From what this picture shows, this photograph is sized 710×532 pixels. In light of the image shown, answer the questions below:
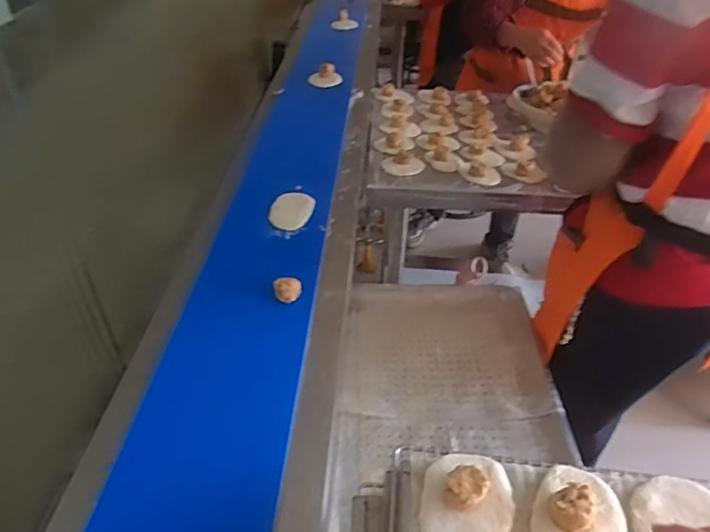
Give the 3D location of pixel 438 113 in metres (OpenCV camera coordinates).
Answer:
(0.241, -0.442, 1.534)

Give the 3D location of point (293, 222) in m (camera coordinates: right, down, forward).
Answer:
(-0.117, -0.083, 1.006)

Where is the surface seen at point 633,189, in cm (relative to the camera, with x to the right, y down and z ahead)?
(39.5, -10.9, 75.1)

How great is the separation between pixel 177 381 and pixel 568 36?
1.45 metres

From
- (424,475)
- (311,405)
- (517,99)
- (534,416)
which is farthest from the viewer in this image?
(517,99)

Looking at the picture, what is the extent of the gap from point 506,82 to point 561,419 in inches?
48.92

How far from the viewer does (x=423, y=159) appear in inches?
51.52

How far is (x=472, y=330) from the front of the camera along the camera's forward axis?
3.404 feet

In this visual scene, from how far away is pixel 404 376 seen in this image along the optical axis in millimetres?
957

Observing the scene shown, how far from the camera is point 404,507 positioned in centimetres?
52.2

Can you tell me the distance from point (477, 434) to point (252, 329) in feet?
1.32

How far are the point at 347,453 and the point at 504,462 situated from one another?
0.33 m

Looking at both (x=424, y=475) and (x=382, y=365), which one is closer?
(x=424, y=475)

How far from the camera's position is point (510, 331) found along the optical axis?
1.03 m

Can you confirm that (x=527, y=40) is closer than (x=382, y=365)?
No

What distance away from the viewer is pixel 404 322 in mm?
1055

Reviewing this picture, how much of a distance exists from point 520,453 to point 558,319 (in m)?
0.25

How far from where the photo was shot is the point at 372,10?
7.131ft

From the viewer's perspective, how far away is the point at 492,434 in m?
0.87

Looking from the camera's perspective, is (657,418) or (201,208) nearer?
(657,418)

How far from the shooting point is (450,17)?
219.1 cm

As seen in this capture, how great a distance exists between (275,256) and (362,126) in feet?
1.90

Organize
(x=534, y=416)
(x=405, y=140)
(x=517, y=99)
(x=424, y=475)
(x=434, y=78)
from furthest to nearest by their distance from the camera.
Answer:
1. (x=434, y=78)
2. (x=517, y=99)
3. (x=405, y=140)
4. (x=534, y=416)
5. (x=424, y=475)
